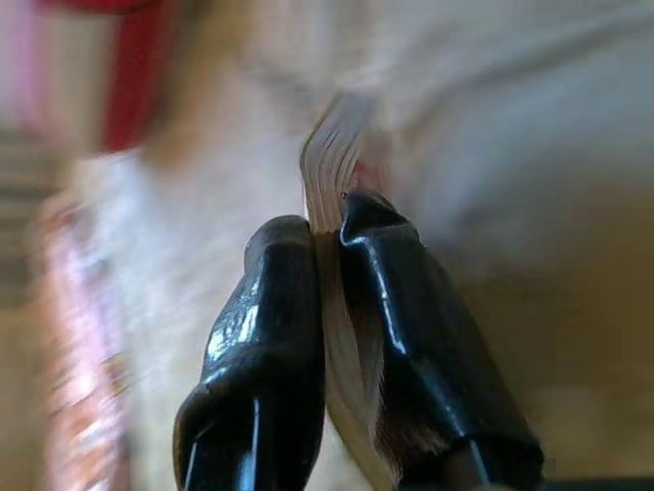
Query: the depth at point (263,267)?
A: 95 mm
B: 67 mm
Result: B
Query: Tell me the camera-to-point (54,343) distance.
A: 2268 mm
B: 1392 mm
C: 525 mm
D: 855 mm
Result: D
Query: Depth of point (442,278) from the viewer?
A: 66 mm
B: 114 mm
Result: A
